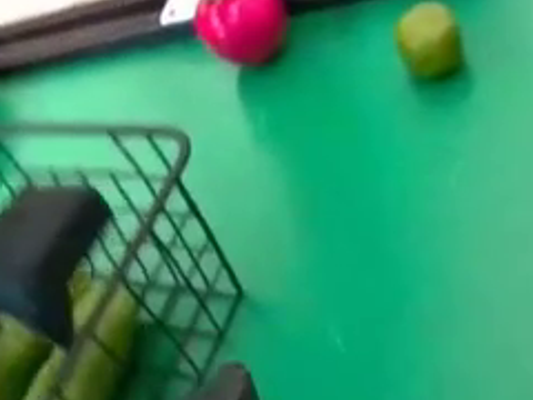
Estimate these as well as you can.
**If the robot shifts sideways to the camera's right, does it go toward or away from the small round yellow-green fruit seen at (x=429, y=36)?**
toward

**If the arm adds an item to the right end of the row formed by the small round yellow-green fruit seen at (x=429, y=36) and the red tomato seen at (x=240, y=14), which one does it go next to, the red tomato seen at (x=240, y=14) or the small round yellow-green fruit seen at (x=429, y=36)?**
the small round yellow-green fruit

